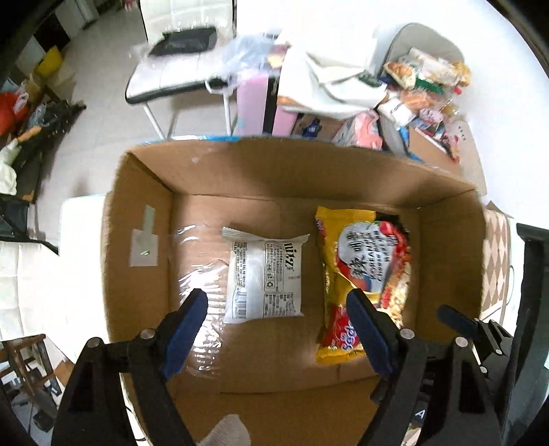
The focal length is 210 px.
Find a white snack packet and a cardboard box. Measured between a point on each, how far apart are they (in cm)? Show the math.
White snack packet: pixel (264, 282), depth ≈ 18.4 cm
Cardboard box: pixel (261, 186), depth ≈ 18.2 cm
Difference across the image ≈ 8.5 cm
Depth difference = 18.4 - 18.2 = 0.2 cm
Total distance = sqrt(difference across the image^2 + depth difference^2) = sqrt(8.5^2 + 0.2^2) = 8.5 cm
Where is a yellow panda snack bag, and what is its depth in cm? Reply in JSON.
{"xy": [364, 245], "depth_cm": 19.1}
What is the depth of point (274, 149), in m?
0.124
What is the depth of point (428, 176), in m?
0.143
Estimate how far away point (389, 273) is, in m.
0.184
